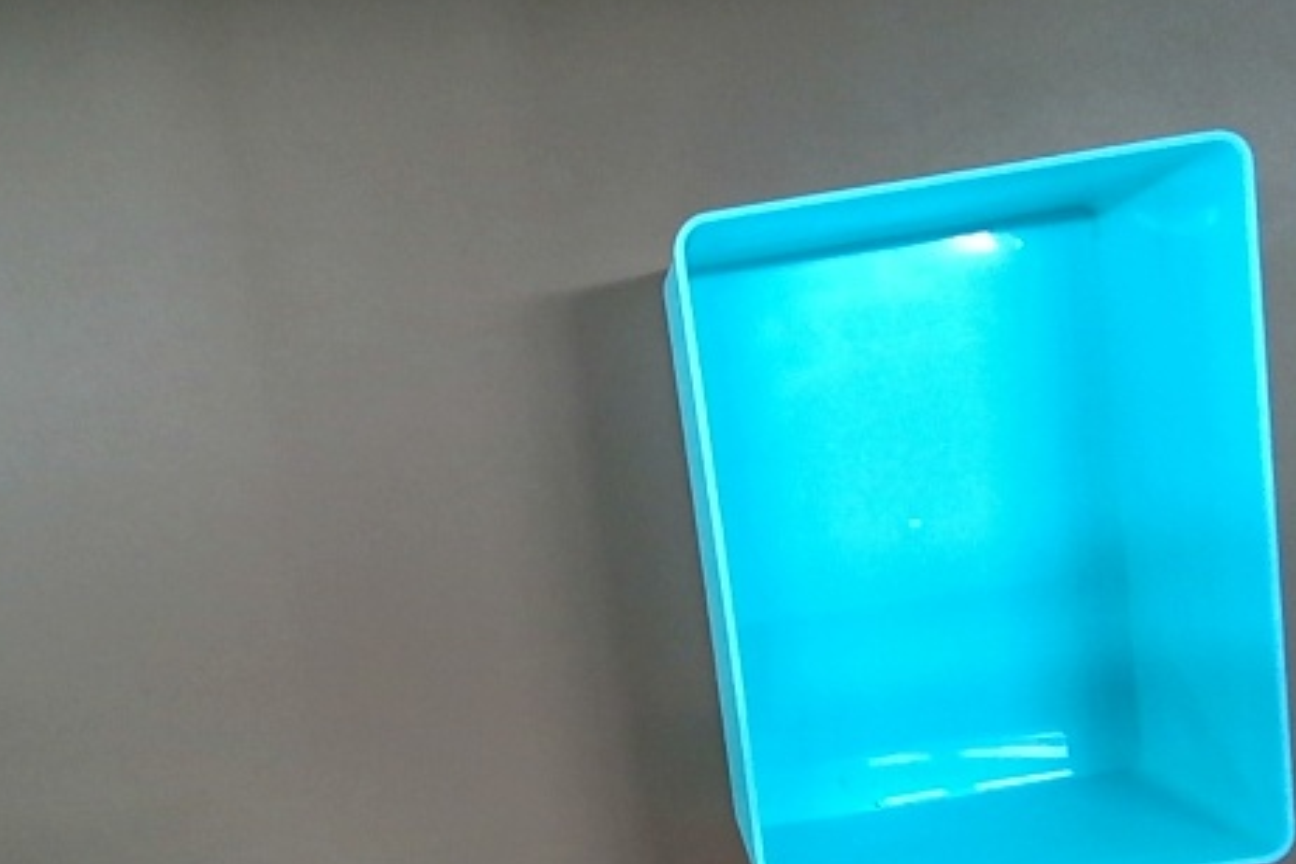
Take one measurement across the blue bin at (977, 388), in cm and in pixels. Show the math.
Physical span: about 24.3 cm
Opposite edges: (706, 573), (1273, 497)
Apparent span = sqrt((1273 - 706)^2 + (573 - 497)^2) = 572 px
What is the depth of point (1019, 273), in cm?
54.3
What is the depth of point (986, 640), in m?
0.57
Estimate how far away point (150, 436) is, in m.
0.56
